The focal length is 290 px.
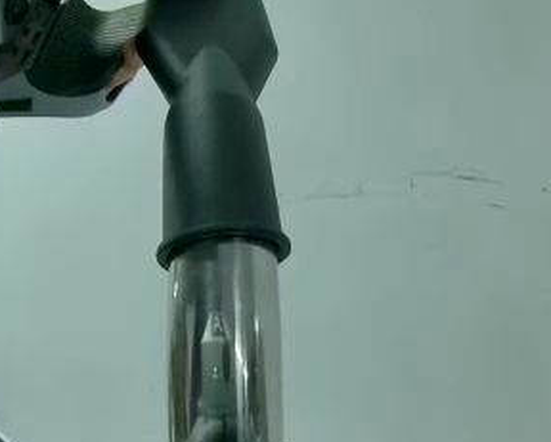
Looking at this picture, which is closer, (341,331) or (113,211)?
(341,331)

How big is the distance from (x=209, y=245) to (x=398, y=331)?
265mm

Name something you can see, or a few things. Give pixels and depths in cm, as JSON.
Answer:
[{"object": "chrome wand", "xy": [224, 366], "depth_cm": 7.6}, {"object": "black nozzle", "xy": [217, 98], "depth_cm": 11.8}]

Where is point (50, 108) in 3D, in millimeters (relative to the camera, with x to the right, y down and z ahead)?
(-122, -72, 138)

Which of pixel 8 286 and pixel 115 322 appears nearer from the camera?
pixel 115 322

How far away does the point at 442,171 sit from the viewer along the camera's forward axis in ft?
0.908

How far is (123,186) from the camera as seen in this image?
0.400 m

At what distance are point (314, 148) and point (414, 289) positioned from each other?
178 millimetres

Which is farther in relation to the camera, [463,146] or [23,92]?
[463,146]

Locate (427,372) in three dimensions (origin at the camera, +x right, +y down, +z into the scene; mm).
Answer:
(170, 152, 269)

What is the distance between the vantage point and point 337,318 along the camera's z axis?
0.302 m

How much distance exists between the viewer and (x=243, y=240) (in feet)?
0.312

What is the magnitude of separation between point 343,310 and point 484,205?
0.178 meters

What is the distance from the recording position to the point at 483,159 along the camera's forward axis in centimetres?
26.5

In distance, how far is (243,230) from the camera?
0.311ft

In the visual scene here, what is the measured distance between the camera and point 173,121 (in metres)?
0.117

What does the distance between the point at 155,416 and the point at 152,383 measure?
68 mm

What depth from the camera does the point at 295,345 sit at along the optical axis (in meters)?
0.316
